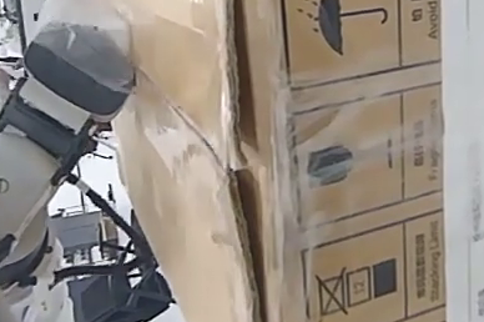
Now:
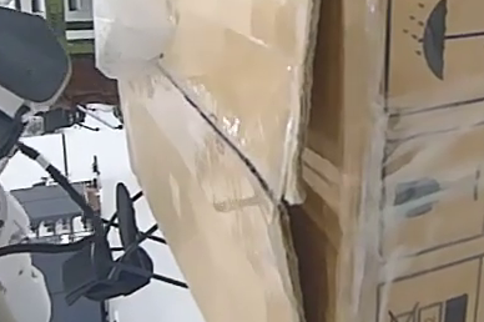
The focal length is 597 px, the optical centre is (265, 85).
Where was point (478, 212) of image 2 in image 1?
[395, 179]
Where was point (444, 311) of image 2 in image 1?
[373, 275]
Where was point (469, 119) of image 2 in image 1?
[374, 90]
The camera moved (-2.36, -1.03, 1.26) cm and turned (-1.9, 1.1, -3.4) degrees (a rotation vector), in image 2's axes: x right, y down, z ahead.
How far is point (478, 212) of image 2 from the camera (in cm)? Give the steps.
In image 1: (395, 179)
Lens distortion: small
Corrected for the turn = (395, 179) rotated by (1.9, -1.1, 3.4) degrees = (377, 166)
Parallax in x = 377 - 478 = -101 px
Pixels from centre = 377 - 265 = 112 px
Depth = (focal length * move right - pixels from centre * move ahead) / parallax = (597 * (-2.36) - 112 * 1.26) / (-101) = (-1408.92 - 141.12) / (-101) = -1550.04 / (-101) = 15.3 cm
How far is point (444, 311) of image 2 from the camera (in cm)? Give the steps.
In image 1: (373, 275)
Lens distortion: small
Corrected for the turn = (373, 275) rotated by (1.9, -1.1, 3.4) degrees = (349, 259)
Parallax in x = 349 - 444 = -95 px
Pixels from centre = 349 - 265 = 84 px
Depth = (focal length * move right - pixels from centre * move ahead) / parallax = (597 * (-2.36) - 84 * 1.26) / (-95) = (-1408.92 - 105.84) / (-95) = -1514.76 / (-95) = 15.9 cm
